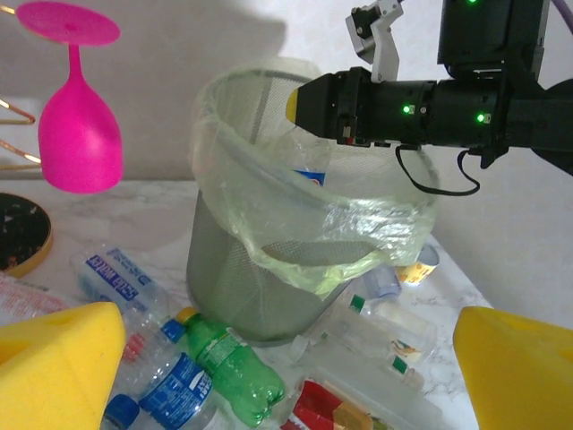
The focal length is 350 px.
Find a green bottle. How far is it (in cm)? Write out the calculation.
Position in the image: (243, 380)
Edges: (177, 315), (270, 409)
Apparent span = sqrt((270 - 177)^2 + (409 - 315)^2) = 132 px
Physical span: about 15.7 cm
Distance = focal length * physical span / apparent span = 350 * 15.7 / 132 = 41.6 cm
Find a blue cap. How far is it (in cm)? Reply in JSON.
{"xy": [122, 409], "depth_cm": 33.5}
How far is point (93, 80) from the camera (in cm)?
50.1
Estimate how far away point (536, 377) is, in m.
0.065
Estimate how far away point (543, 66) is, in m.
0.673
